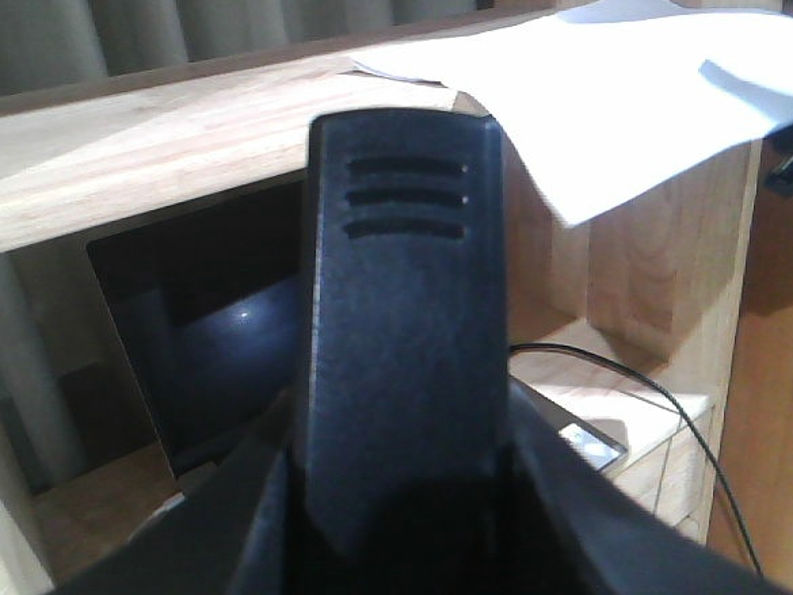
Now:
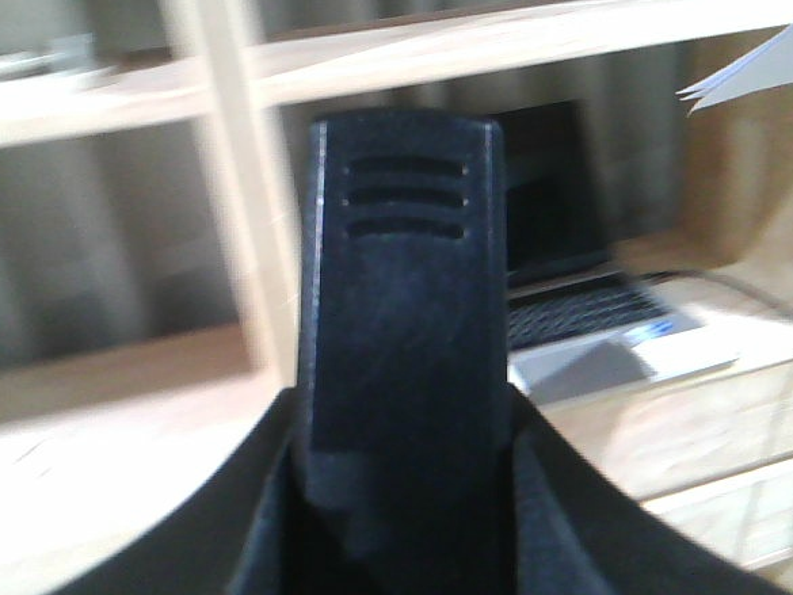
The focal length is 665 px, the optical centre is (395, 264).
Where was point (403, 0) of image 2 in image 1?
[139, 47]
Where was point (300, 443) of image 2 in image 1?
on the gripper
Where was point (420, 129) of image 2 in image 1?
moved
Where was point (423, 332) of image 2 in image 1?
moved
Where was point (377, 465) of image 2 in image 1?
moved
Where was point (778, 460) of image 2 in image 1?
hidden
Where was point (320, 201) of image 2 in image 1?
moved
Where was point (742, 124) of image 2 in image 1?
hidden
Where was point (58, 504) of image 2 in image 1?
out of view
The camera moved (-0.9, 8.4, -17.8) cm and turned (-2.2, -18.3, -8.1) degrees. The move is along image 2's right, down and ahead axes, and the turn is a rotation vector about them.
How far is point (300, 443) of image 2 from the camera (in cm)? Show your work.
Match in image 1: it moves with the camera, so can't triangulate
Estimated depth ≈ 9.7 cm
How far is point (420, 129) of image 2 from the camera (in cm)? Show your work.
Match in image 1: it moved, so can't triangulate
Estimated depth ≈ 10.5 cm
